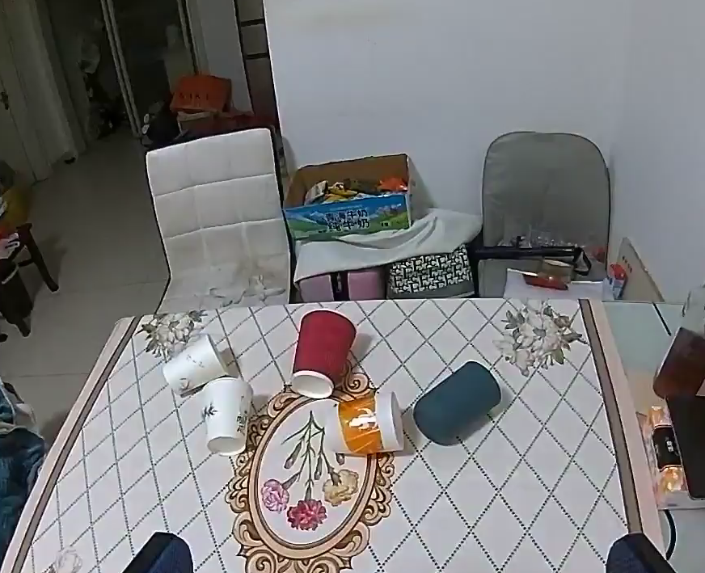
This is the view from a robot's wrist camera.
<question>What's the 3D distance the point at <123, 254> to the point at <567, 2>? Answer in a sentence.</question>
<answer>It's about 2.52 metres.</answer>
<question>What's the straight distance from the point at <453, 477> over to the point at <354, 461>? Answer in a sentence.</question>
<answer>My estimate is 0.13 metres.</answer>
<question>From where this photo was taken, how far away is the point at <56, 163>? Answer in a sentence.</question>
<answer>I'd say 4.36 metres.</answer>
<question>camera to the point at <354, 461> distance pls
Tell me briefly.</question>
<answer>Estimated at 0.63 metres.</answer>
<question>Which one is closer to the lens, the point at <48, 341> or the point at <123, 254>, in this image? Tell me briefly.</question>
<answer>Going with the point at <48, 341>.</answer>
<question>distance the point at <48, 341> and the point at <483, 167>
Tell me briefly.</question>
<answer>Around 2.12 metres, point to point.</answer>
